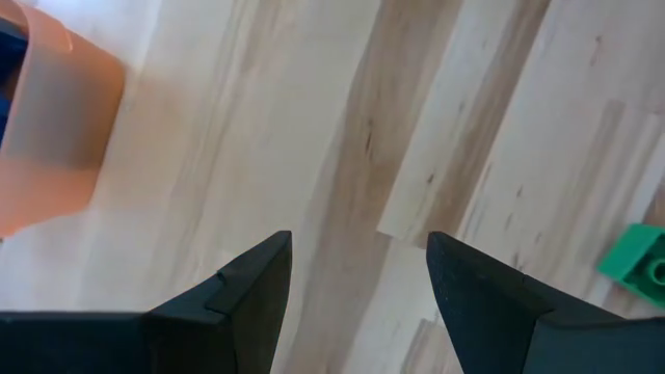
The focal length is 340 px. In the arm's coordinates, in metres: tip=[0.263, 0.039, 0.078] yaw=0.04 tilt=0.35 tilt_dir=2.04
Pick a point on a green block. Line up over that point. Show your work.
Green block: at (639, 259)
Going straight down, the gripper lands at: (376, 217)
Gap right in the picture ≈ 0.128 m
Gap up in the picture ≈ -0.015 m
Picture right, in the arm's axes = (cos(yaw), sin(yaw)) = (cos(0.04), sin(0.04)) = (0.999, 0.040)
Picture up, in the arm's axes = (-sin(yaw), cos(yaw)) = (-0.040, 0.999)
Move = gap right × picture right + gap up × picture up = 0.128 × (0.999, 0.040) + (-0.015) × (-0.040, 0.999) = (0.128, -0.010) m
Goal = tip + move = (0.263, 0.039) + (0.128, -0.010) = (0.391, 0.029) m
Length of the move = √(0.128² + (-0.010)²) = 0.128 m
Lined up to begin with (within 0.02 m)? 0.128 ≥ 0.02, so no
